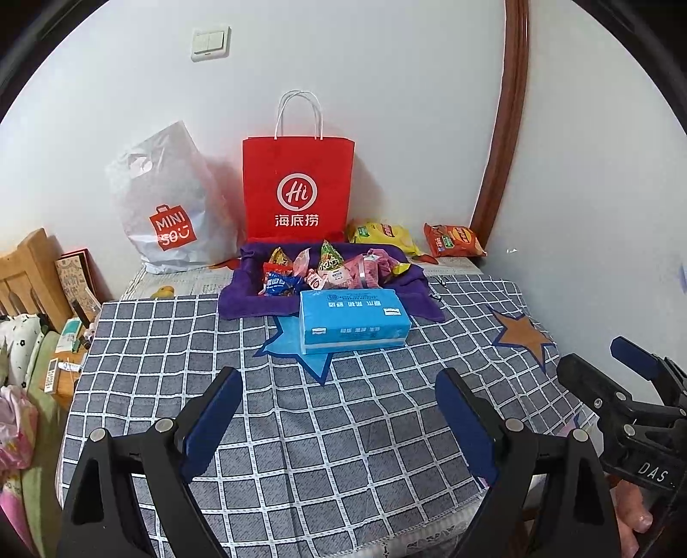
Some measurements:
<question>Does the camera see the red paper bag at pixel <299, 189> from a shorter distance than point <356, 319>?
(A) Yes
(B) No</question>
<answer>B</answer>
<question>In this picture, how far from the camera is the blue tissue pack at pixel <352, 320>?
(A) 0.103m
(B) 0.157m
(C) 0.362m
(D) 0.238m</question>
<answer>C</answer>
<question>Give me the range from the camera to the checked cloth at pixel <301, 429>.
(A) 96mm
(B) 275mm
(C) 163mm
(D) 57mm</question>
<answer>B</answer>
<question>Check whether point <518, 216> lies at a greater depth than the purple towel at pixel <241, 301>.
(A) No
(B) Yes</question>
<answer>B</answer>
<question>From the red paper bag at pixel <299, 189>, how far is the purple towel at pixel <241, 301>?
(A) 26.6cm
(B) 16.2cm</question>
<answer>A</answer>
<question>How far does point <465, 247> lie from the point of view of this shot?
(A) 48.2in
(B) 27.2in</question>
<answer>B</answer>
